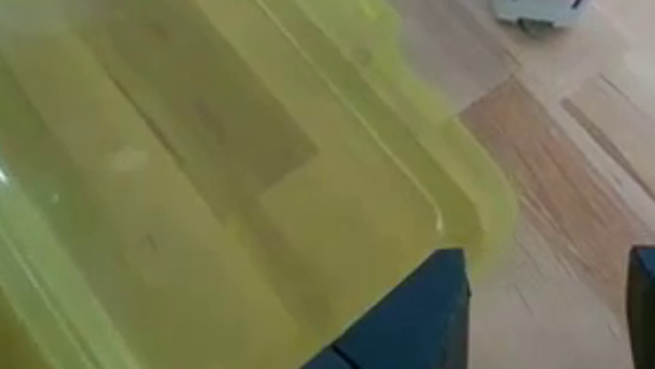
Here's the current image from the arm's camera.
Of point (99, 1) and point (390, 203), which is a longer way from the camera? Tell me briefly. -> Measured from the camera, the farther of point (99, 1) and point (390, 203) is point (99, 1).
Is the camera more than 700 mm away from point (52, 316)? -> no
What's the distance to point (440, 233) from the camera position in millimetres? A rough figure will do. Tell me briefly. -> The range from the camera to point (440, 233) is 281 mm.
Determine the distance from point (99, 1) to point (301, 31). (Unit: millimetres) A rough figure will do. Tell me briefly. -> The distance from point (99, 1) to point (301, 31) is 83 mm.
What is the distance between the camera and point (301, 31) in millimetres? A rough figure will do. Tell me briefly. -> Looking through the camera, point (301, 31) is about 321 mm away.
